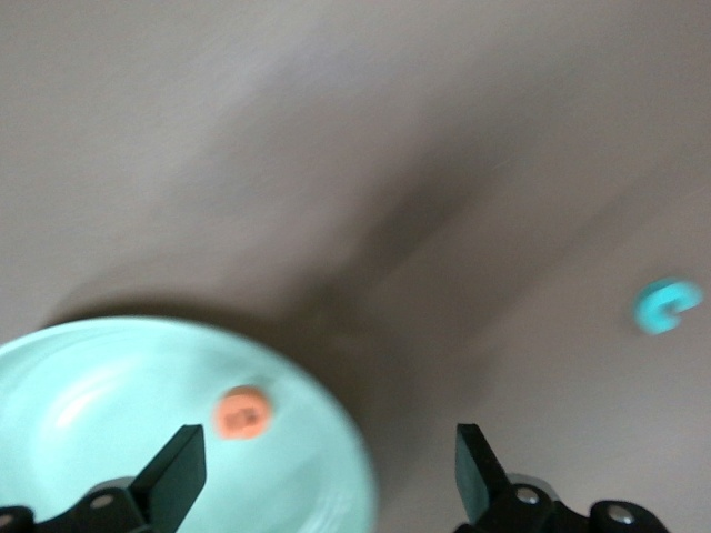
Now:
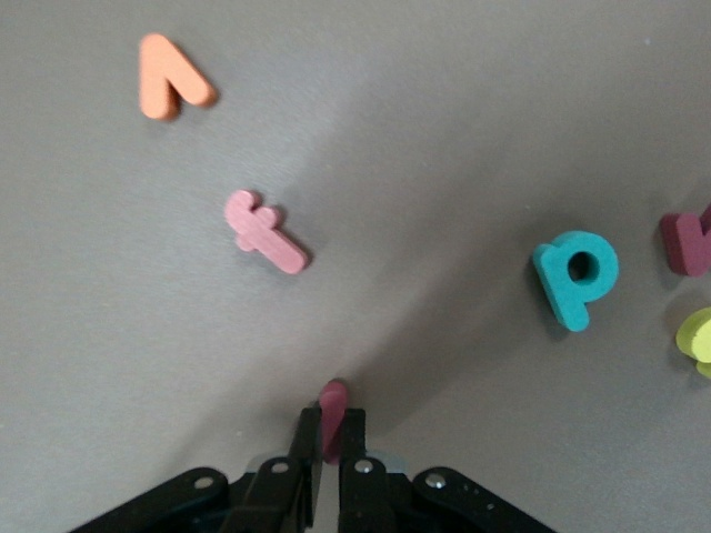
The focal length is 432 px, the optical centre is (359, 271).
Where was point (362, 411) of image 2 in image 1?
on the gripper
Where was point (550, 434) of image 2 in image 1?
out of view
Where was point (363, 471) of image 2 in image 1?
on the gripper
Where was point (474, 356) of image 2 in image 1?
out of view
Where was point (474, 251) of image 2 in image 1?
out of view
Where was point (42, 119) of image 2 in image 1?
out of view
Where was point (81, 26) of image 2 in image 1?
out of view
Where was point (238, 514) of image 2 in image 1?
on the gripper
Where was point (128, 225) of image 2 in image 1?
out of view
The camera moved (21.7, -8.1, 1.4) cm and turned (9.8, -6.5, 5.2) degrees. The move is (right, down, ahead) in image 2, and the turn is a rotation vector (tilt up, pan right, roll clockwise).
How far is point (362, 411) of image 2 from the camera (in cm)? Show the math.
In image 1: it moves with the camera, so can't triangulate
Depth ≈ 15.7 cm
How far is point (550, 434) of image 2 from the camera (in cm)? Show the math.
In image 1: out of view, so can't triangulate
Depth ≈ 16.0 cm
